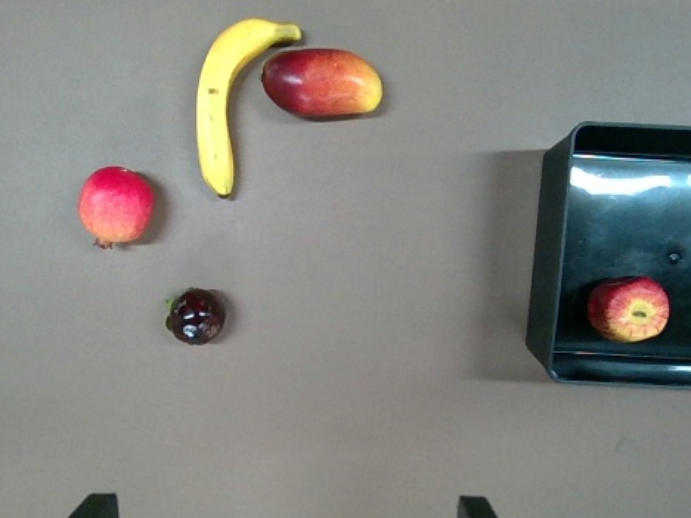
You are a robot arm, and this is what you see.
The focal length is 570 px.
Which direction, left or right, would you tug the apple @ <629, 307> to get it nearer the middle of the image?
Left.
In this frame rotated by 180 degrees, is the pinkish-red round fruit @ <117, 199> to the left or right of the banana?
Right.
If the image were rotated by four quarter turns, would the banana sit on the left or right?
Left.
